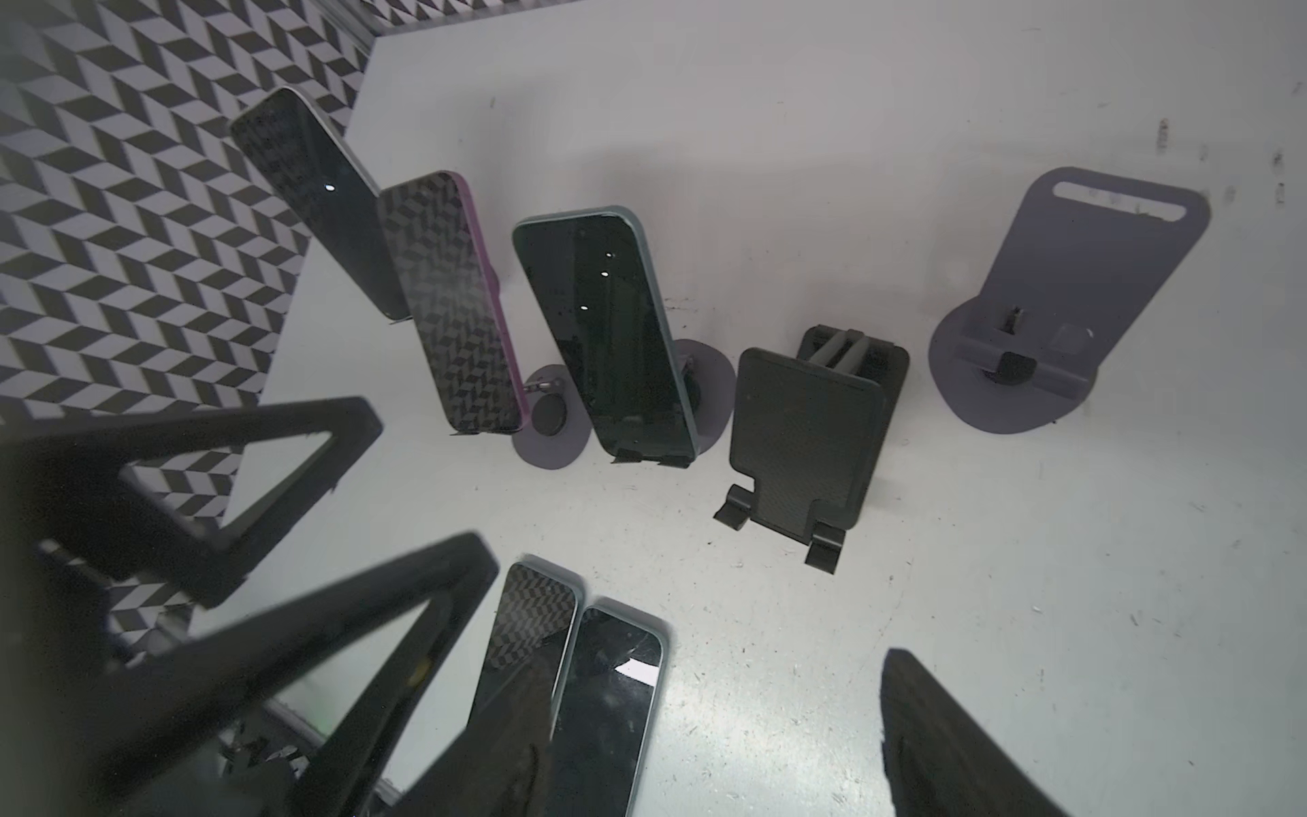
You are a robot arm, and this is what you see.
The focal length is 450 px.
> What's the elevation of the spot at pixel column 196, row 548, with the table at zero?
Approximately 0.222 m
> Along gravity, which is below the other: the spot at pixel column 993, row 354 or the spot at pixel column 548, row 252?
The spot at pixel column 993, row 354
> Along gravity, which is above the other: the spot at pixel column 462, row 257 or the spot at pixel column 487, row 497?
The spot at pixel column 462, row 257
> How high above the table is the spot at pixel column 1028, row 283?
Approximately 0.086 m
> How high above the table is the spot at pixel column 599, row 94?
Approximately 0.000 m
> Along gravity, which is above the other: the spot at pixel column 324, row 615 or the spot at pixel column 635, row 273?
The spot at pixel column 324, row 615
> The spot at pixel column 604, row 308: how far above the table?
Approximately 0.120 m
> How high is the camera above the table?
Approximately 0.306 m
